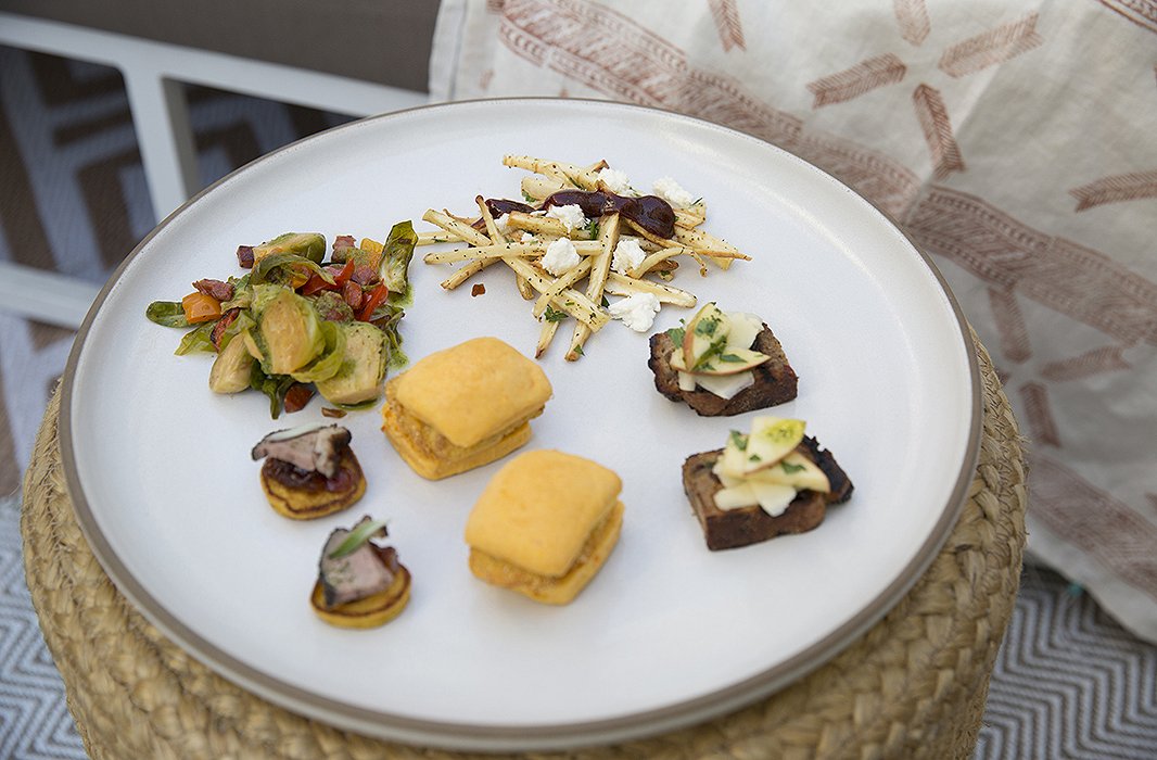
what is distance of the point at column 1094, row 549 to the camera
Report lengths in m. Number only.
1.019
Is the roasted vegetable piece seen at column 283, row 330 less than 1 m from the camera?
Yes.
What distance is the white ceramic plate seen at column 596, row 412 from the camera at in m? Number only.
0.704
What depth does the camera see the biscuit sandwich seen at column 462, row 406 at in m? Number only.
0.652
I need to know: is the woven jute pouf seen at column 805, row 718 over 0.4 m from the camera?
Yes.
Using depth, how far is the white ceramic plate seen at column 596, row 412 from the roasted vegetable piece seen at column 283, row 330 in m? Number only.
0.139
